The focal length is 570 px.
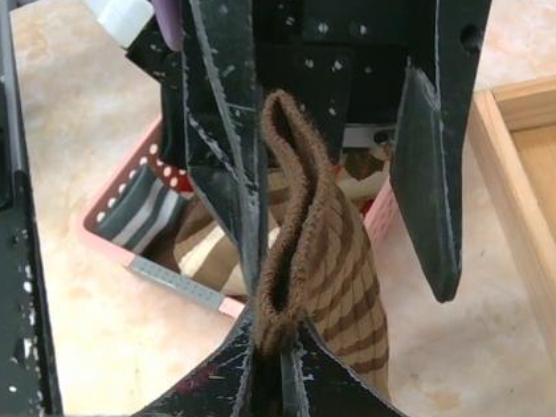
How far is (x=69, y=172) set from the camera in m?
0.59

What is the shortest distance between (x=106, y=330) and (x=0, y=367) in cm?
9.4

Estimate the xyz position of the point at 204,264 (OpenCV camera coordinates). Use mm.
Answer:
(-52, 40, 407)

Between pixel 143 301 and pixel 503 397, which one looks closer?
pixel 503 397

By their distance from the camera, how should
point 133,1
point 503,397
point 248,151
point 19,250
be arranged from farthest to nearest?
point 19,250, point 503,397, point 133,1, point 248,151

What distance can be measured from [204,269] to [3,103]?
0.40 meters

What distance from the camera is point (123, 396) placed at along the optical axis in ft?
1.47

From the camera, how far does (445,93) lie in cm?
17.5

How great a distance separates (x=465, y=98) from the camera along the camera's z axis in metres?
0.18

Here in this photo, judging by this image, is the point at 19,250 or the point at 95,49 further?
the point at 95,49

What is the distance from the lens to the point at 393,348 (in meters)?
0.43

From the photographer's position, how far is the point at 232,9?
0.547ft

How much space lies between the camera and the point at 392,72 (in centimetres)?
21.3

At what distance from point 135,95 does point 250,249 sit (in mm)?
513

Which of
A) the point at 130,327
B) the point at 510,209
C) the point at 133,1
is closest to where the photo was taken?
the point at 133,1

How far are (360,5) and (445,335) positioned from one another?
0.30 m

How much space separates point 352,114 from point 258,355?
0.444ft

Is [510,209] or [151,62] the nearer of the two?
[151,62]

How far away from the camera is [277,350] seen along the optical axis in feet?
0.35

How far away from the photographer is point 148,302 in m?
0.49

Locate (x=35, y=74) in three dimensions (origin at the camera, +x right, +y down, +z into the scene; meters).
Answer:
(-0.288, -0.158, 0.692)

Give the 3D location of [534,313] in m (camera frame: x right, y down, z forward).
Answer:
(0.193, 0.079, 0.421)

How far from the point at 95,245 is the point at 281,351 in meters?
0.36
